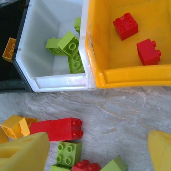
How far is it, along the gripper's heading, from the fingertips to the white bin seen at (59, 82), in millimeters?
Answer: 135 mm
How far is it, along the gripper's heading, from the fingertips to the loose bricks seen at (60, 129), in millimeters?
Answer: 91 mm
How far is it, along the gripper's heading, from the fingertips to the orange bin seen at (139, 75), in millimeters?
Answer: 98 mm
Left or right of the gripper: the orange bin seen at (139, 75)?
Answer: right
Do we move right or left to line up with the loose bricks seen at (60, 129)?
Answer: left
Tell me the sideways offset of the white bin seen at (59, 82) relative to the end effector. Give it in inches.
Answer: 2.4 in to the left
